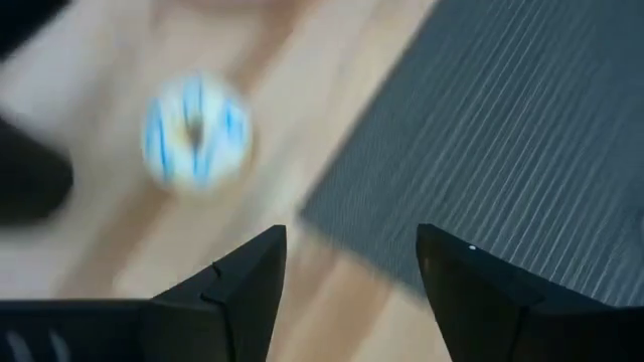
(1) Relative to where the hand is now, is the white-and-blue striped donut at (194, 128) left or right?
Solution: Left.
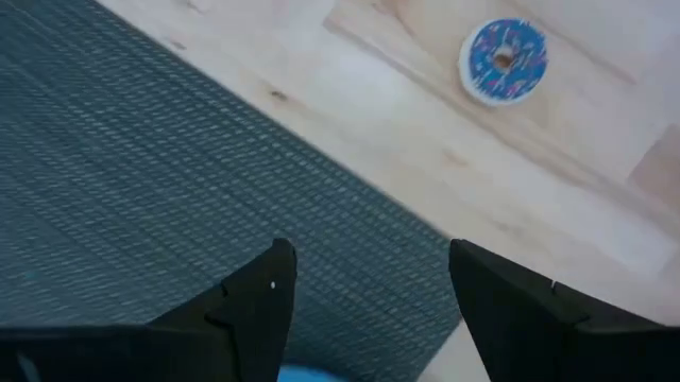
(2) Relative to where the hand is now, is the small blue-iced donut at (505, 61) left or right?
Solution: Right.
